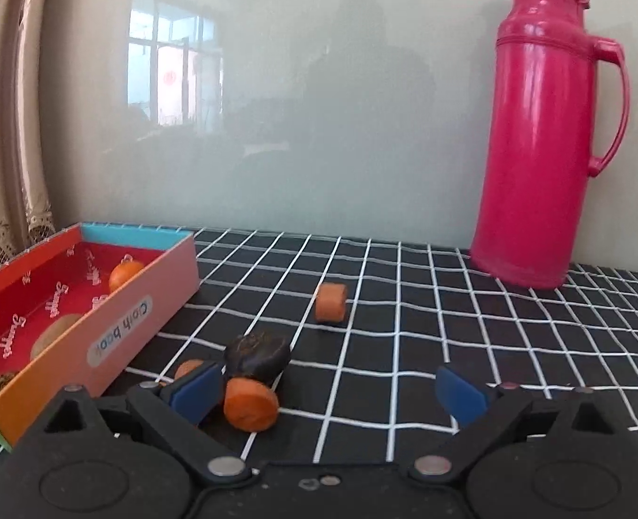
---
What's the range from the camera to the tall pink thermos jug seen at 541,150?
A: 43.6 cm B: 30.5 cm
B
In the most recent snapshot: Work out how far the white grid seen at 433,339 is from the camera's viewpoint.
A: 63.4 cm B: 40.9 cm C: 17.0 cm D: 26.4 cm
D
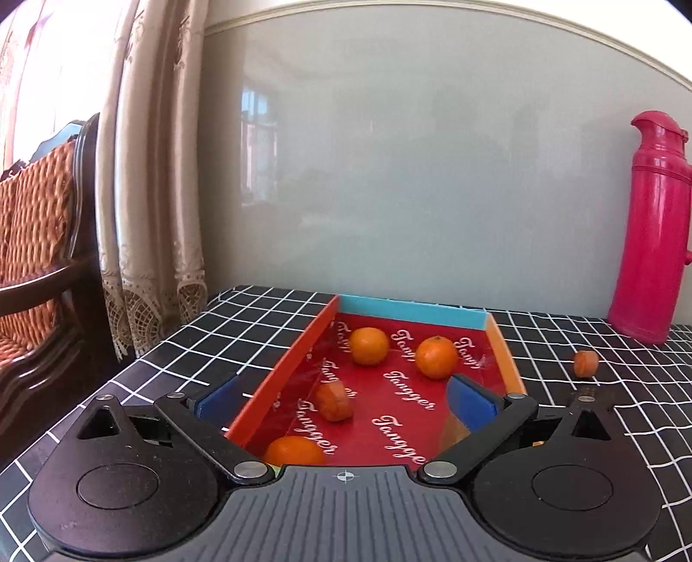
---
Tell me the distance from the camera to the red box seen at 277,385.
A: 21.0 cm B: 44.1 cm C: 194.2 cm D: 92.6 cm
A
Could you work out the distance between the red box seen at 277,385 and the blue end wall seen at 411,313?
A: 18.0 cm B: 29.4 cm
A
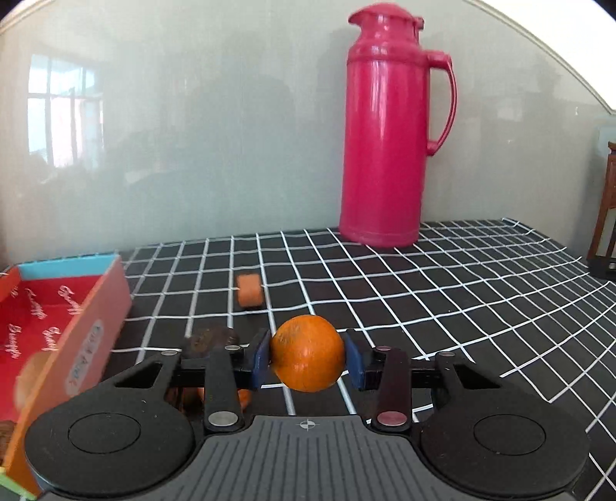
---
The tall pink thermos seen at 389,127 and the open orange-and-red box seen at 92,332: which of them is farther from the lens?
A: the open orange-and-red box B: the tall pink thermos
B
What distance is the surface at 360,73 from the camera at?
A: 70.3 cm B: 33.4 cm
B
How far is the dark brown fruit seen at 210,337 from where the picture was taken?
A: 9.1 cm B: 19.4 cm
B
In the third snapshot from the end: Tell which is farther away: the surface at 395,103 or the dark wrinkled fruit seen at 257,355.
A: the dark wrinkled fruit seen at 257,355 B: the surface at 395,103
B
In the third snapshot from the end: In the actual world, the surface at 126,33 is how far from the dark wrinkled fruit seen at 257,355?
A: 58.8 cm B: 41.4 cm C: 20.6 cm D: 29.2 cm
A
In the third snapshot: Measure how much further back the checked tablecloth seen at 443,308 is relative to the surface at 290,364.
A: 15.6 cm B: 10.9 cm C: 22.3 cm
A
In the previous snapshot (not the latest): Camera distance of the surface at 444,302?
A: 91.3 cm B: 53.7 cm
B
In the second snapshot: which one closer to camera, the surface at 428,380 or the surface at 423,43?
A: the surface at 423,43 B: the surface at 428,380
B
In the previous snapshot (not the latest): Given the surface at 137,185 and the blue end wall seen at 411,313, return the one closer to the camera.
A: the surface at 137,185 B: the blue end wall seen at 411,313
B
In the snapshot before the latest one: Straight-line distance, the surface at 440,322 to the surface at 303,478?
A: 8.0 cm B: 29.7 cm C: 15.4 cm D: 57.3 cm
B
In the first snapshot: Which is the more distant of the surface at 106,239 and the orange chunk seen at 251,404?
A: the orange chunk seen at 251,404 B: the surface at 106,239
B
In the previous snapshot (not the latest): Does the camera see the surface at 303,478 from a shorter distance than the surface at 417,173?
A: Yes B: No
A
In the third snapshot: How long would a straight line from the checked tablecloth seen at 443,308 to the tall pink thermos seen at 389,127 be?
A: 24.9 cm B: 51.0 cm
A
